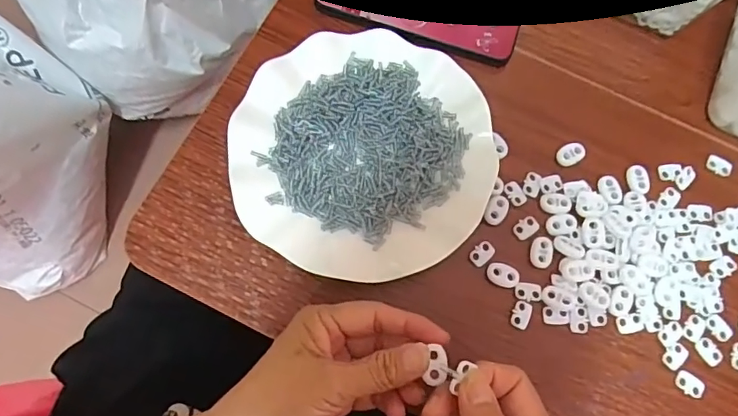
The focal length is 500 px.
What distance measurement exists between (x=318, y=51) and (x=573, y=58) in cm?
20.9

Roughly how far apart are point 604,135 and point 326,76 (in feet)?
0.727

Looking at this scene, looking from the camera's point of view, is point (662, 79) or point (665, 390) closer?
point (665, 390)

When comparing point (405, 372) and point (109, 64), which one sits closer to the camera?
point (405, 372)

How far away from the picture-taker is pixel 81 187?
740 millimetres

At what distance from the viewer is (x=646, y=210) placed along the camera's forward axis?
37.0 cm

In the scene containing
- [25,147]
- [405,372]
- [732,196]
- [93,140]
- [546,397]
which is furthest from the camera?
[93,140]

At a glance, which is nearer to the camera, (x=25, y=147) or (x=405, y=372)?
(x=405, y=372)

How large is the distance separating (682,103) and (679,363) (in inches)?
8.02

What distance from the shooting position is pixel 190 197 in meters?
0.367

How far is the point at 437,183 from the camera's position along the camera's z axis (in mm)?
363

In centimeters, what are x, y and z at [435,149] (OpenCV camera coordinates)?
(4.9, -4.3, 36.6)

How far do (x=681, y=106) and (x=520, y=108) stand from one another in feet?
0.428

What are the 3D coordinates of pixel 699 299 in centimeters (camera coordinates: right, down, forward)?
(23.5, 6.5, 35.7)

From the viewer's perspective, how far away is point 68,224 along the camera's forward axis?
75.4 centimetres

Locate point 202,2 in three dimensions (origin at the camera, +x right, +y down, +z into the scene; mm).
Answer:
(-214, -264, 643)

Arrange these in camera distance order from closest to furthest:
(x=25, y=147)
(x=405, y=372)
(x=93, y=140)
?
(x=405, y=372) → (x=25, y=147) → (x=93, y=140)

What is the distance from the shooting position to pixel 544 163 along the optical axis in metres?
0.384

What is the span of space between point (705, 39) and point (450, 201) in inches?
10.77

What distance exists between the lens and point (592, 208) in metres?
0.366

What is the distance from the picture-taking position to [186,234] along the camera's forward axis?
0.359m

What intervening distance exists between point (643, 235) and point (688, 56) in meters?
0.173

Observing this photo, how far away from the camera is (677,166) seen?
1.260 ft
